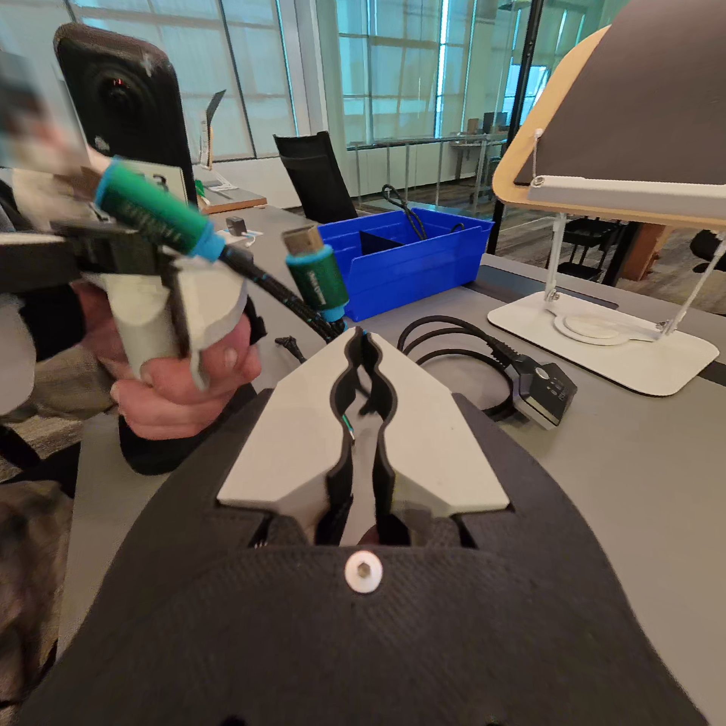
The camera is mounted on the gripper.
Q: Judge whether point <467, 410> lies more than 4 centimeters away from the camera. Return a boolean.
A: true
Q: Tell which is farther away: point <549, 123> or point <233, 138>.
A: point <233, 138>
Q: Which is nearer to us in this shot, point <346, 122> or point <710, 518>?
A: point <710, 518>
